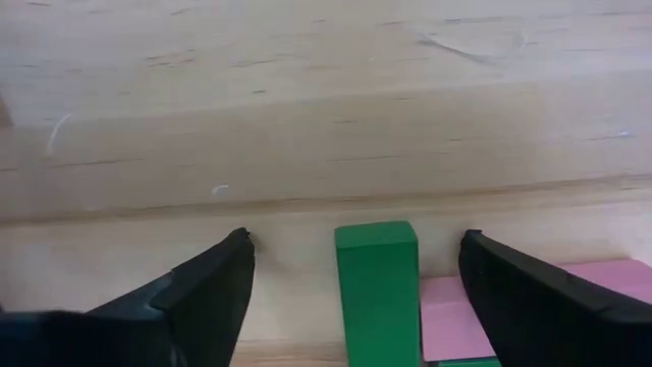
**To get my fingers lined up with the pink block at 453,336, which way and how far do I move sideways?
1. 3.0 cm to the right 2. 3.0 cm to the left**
1.

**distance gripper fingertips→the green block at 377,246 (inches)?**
0.5 in

